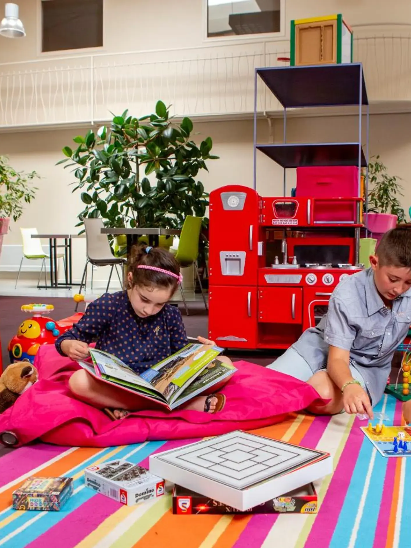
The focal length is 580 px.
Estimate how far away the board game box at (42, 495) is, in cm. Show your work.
Edges: (12, 493), (72, 494)
Actual span ≈ 13.4 cm
Span in pixels = √((72 − 12)² + (494 − 493)²) = 60 px
Distance = focal length × actual span / span in pixels = 580 × 13.4 / 60 = 129.5 cm
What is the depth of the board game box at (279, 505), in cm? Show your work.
Edges: (171, 500), (317, 498)
Actual span ≈ 32.2 cm
Span in pixels = √((317 − 171)² + (500 − 498)²) = 146 px
Distance = focal length × actual span / span in pixels = 580 × 32.2 / 146 = 127.9 cm
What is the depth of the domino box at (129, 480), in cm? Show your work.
Edges: (91, 466), (157, 497)
Actual span ≈ 17.5 cm
Span in pixels = √((157 − 91)² + (497 − 466)²) = 73 px
Distance = focal length × actual span / span in pixels = 580 × 17.5 / 73 = 139.0 cm
